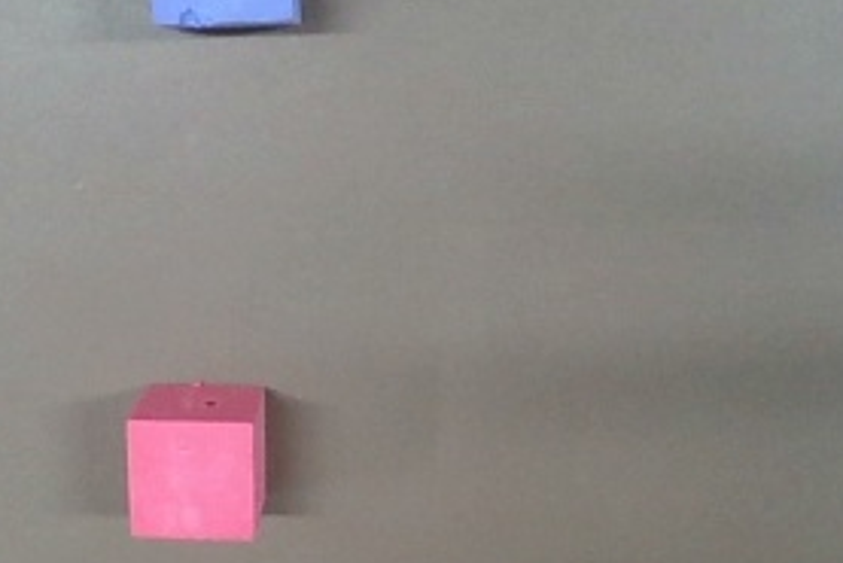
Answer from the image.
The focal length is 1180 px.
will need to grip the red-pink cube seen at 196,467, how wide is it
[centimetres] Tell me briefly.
Measured across, the red-pink cube seen at 196,467 comes to 6.6 centimetres.

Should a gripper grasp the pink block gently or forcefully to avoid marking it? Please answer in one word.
Gently

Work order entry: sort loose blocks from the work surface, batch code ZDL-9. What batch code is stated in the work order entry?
The batch code stated is ZDL-9.

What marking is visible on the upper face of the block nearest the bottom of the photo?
A small dark spot

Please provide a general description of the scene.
Two coloured blocks rest on a plain grey-brown surface. A pink block sits toward the lower left, while a blue-purple block is partly cut off by the top edge. The remainder of the surface is empty.

